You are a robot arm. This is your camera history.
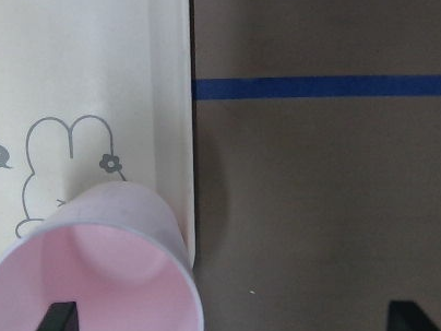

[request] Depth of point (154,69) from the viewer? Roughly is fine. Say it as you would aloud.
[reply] twenty-four centimetres
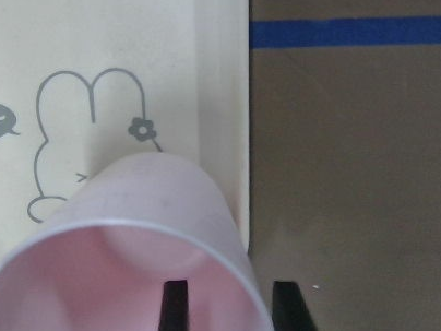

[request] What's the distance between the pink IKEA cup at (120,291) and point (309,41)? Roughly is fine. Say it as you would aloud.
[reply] twelve centimetres
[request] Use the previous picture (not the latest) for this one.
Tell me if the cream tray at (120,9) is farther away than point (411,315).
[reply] yes
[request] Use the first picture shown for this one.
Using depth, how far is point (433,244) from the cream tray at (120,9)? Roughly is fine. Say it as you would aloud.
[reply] twenty centimetres
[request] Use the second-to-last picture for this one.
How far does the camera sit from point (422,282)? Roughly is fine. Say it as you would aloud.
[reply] twenty-eight centimetres
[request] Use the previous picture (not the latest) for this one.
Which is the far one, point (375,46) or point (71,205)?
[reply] point (375,46)
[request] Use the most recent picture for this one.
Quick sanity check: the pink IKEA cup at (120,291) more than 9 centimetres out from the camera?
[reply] yes
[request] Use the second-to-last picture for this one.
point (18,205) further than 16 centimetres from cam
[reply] yes
